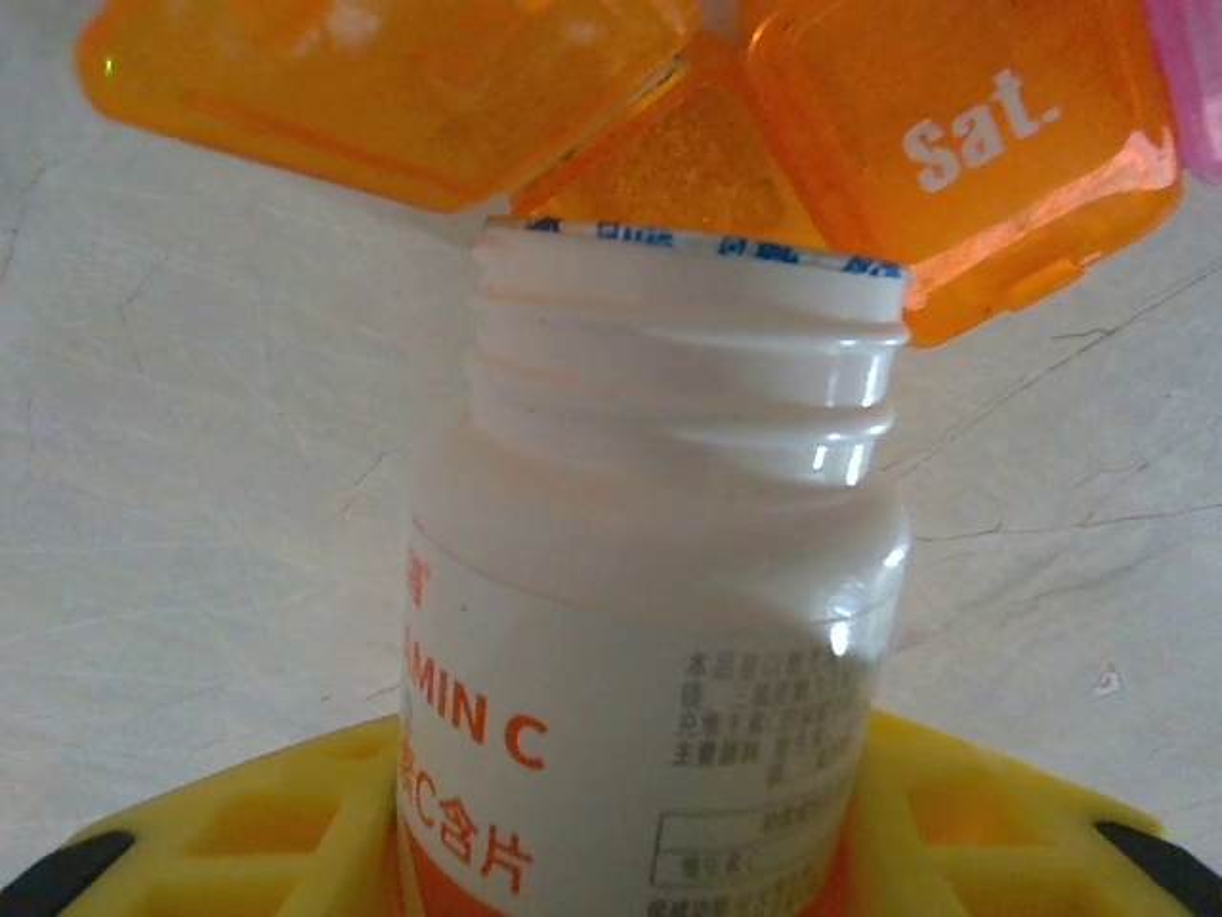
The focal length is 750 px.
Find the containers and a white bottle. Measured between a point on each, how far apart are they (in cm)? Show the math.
Containers: at (669, 172), depth ≈ 7.2 cm
White bottle: at (650, 574), depth ≈ 5.9 cm
Gap in the image plane ≈ 3.7 cm
Depth gap = 7.2 - 5.9 = 1.3 cm
Distance = sqrt(gap in the image plane^2 + depth gap^2) = sqrt(3.7^2 + 1.3^2) = 3.9 cm
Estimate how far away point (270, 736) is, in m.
0.178
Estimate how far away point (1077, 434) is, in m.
0.117
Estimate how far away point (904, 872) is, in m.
0.065
